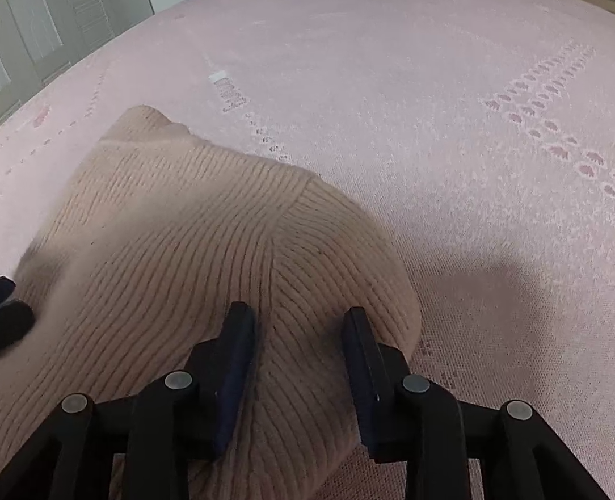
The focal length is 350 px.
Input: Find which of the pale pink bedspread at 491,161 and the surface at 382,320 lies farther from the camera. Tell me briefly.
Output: The pale pink bedspread at 491,161 lies farther out.
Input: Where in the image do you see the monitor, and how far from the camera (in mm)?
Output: I don't see any monitor in this image.
